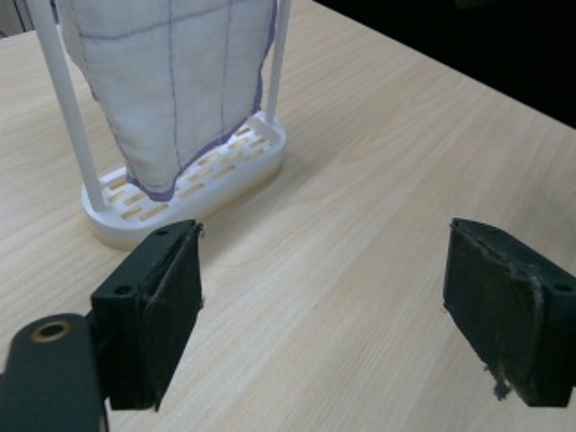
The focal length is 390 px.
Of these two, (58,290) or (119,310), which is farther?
(58,290)

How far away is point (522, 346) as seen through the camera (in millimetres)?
72

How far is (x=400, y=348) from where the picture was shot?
245 mm

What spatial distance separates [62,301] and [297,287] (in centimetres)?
14.3

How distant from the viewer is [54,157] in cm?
30.1

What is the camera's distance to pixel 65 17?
0.512 feet

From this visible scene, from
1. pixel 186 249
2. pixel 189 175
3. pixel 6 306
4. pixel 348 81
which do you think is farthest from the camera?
pixel 348 81

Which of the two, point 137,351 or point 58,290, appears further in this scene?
point 58,290

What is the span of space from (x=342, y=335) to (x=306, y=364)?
0.030 meters

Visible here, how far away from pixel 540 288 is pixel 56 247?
267mm

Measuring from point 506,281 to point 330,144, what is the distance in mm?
299

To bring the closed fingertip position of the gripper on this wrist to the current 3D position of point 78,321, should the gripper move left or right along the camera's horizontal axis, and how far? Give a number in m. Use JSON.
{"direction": "left", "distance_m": 0.045}

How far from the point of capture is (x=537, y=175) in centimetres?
38.8

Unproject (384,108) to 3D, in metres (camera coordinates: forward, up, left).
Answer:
(0.420, 0.116, -0.104)

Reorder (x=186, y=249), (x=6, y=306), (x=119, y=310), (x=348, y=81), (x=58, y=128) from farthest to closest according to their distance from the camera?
(x=348, y=81) → (x=58, y=128) → (x=6, y=306) → (x=186, y=249) → (x=119, y=310)

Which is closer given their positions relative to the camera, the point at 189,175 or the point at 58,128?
the point at 189,175

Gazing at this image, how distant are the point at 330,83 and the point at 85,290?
0.325m

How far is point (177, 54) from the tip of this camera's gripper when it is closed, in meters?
0.131

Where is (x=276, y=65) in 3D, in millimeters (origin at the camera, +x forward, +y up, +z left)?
(292, 112, 9)

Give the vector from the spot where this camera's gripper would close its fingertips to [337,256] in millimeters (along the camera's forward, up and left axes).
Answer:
(170, -22, -25)

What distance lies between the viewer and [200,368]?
0.715 feet

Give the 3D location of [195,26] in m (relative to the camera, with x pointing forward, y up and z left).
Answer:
(0.190, 0.092, 0.045)

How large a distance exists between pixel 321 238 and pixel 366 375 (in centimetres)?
10.1

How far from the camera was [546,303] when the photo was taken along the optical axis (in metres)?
0.068

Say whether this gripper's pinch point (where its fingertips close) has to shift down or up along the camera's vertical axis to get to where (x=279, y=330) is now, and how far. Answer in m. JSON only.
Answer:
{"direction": "down", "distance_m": 0.063}

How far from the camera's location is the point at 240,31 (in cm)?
21.9

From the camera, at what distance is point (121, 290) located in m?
0.065
